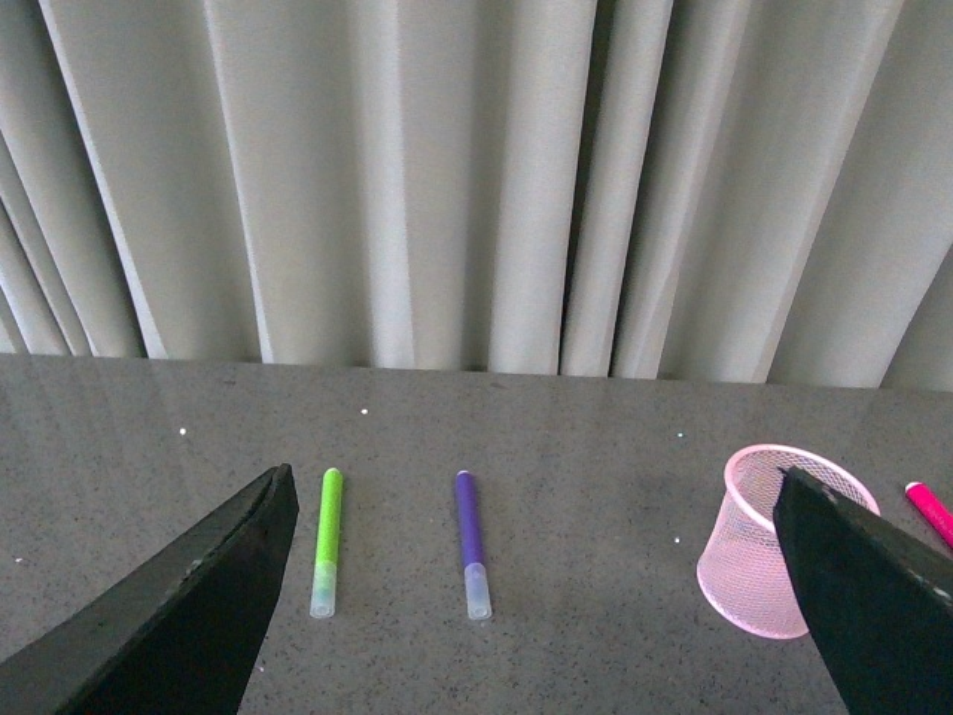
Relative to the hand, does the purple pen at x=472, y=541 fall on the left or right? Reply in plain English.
To center on the purple pen at x=472, y=541, the arm must translate left.
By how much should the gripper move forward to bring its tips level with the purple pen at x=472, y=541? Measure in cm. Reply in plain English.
Looking down the gripper's axis, the fingertips are behind the purple pen at x=472, y=541 by 23.8 centimetres.
